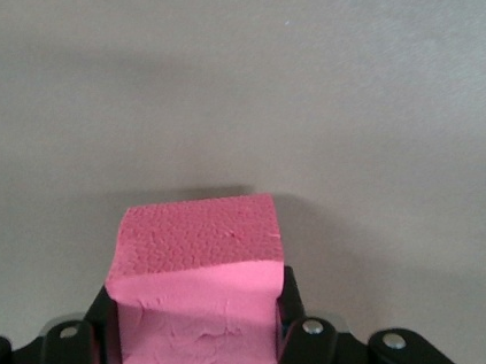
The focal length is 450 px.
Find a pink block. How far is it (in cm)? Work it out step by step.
Position in the image: (194, 281)
Opposite edges: (112, 296), (277, 296)
Size in pixels = 277 - 112 = 165 px
Real size ~ 4.9 cm
Depth = focal length * real size / size in pixels = 450 * 4.9 / 165 = 13.4 cm
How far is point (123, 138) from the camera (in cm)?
20.4
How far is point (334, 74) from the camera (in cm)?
19.3
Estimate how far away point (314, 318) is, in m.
0.118
